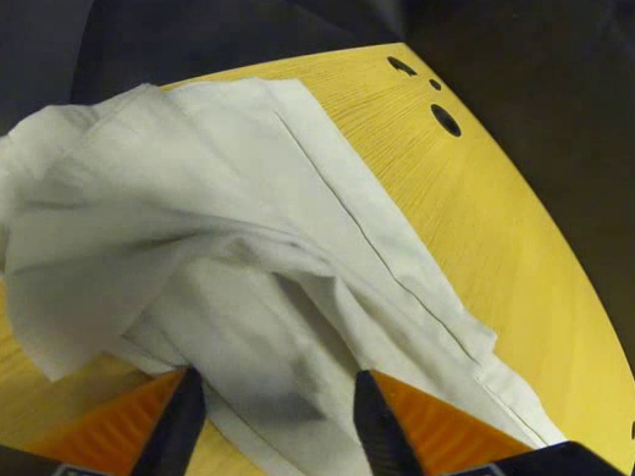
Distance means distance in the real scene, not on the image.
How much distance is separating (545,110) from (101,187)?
518 millimetres

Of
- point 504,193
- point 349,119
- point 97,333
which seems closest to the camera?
point 97,333

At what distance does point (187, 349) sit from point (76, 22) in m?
0.412

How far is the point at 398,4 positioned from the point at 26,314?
22.09 inches

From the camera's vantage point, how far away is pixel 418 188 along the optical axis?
29.7 centimetres

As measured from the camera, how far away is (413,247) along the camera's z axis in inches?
9.92

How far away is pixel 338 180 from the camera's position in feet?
0.770

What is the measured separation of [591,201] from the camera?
0.464 meters

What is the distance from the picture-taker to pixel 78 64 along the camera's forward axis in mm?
357

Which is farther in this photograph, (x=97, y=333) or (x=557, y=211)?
(x=557, y=211)

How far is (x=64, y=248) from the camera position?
126 mm

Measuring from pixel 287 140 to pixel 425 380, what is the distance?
0.173 meters

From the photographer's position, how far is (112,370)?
0.417 feet

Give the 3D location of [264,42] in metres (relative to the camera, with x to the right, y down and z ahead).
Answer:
(-0.063, -0.283, 0.436)

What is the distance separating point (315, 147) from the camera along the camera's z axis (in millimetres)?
236

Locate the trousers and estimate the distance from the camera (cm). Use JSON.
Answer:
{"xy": [219, 243], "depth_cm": 15.6}

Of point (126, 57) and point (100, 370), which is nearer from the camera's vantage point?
point (100, 370)

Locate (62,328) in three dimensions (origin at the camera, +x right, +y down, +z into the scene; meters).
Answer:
(-0.091, 0.040, 0.117)
